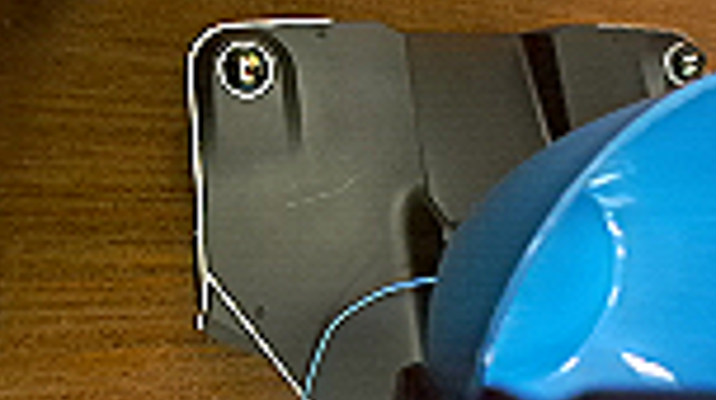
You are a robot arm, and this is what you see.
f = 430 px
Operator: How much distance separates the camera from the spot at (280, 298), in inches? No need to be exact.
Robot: 16
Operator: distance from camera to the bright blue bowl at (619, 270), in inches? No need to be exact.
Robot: 7
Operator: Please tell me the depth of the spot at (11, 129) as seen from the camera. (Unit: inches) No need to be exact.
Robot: 24
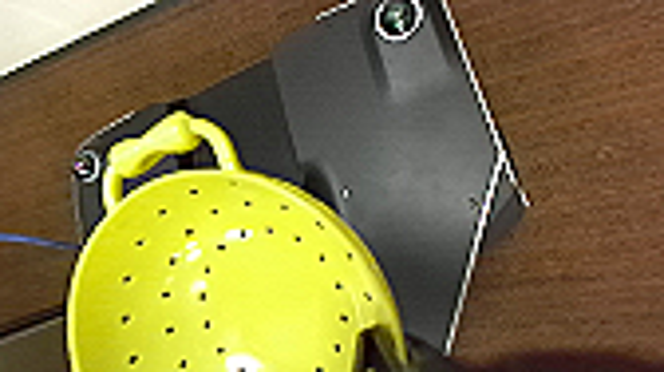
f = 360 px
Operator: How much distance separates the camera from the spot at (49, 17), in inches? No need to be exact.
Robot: 33
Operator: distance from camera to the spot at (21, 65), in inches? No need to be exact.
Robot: 36
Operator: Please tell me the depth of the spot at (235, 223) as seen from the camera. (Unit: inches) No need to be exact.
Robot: 6
